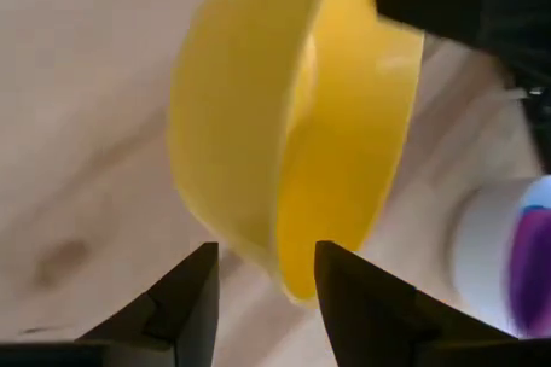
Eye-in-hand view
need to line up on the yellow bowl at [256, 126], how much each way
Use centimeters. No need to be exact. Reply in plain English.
Just 1 cm to the left and 4 cm up.

